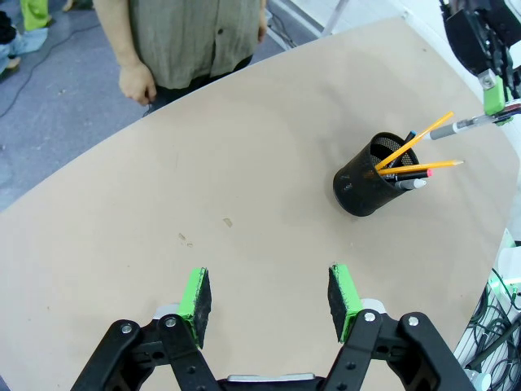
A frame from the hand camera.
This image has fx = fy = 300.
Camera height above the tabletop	34.6 cm
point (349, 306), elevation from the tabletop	23.6 cm
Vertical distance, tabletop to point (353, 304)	23.6 cm
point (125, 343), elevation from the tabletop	23.4 cm
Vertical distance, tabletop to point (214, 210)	0.0 cm
